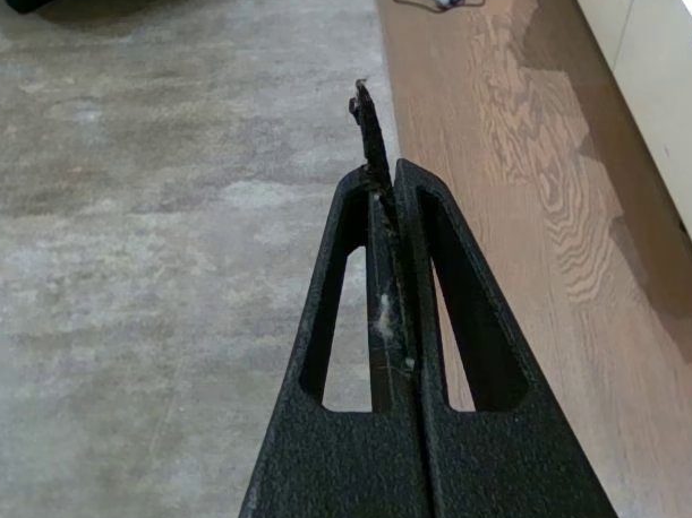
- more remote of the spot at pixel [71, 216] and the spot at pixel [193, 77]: The spot at pixel [193, 77]
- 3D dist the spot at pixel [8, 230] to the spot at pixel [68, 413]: 0.46 m
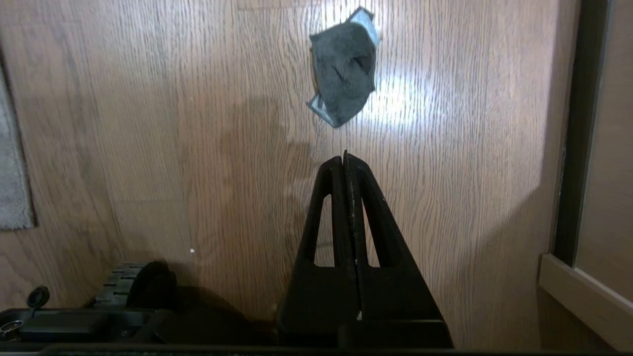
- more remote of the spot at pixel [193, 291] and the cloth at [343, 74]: The spot at pixel [193, 291]
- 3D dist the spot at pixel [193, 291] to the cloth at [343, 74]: 0.47 m
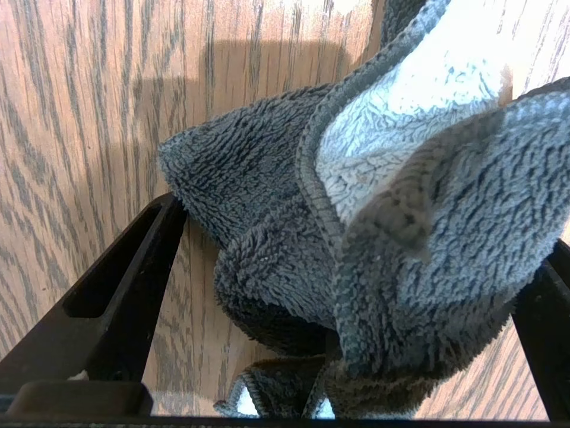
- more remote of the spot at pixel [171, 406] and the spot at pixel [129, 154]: The spot at pixel [171, 406]
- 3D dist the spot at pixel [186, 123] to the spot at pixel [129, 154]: 0.02 m
